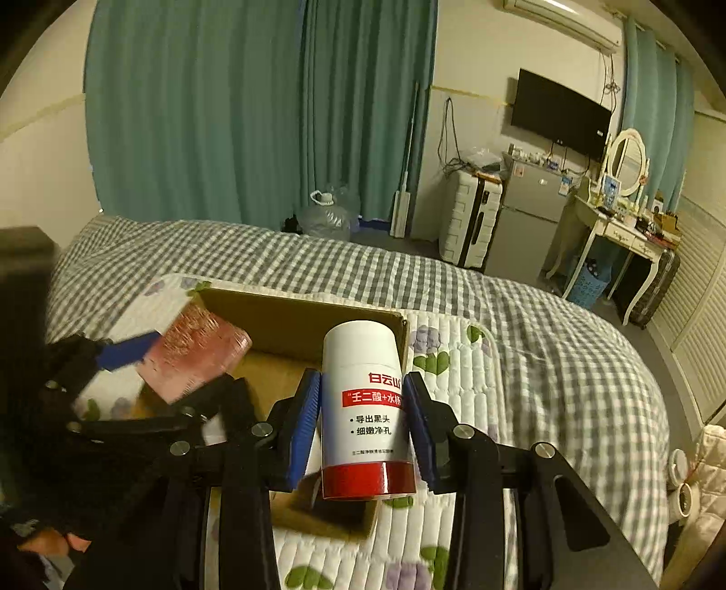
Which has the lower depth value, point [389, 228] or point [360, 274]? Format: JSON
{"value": "point [360, 274]"}
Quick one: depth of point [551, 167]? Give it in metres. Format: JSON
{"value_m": 1.22}
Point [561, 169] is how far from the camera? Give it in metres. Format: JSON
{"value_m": 1.33}
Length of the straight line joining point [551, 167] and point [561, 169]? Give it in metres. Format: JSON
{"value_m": 0.24}
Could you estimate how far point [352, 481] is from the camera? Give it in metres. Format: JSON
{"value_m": 0.08}
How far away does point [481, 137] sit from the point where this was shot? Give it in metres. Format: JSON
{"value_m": 1.49}
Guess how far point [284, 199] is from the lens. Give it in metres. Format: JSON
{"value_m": 1.88}
